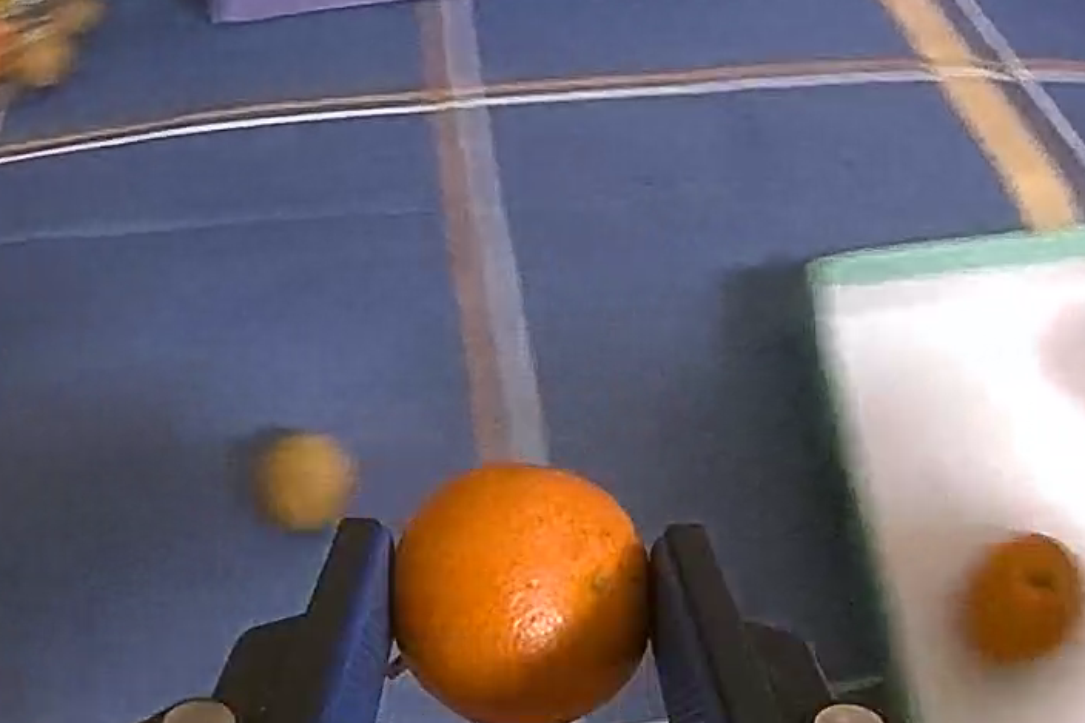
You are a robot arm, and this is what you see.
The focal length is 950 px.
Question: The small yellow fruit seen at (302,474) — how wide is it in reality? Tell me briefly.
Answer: Just about 27 millimetres.

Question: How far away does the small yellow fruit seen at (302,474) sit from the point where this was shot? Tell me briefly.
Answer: It's about 244 millimetres away.

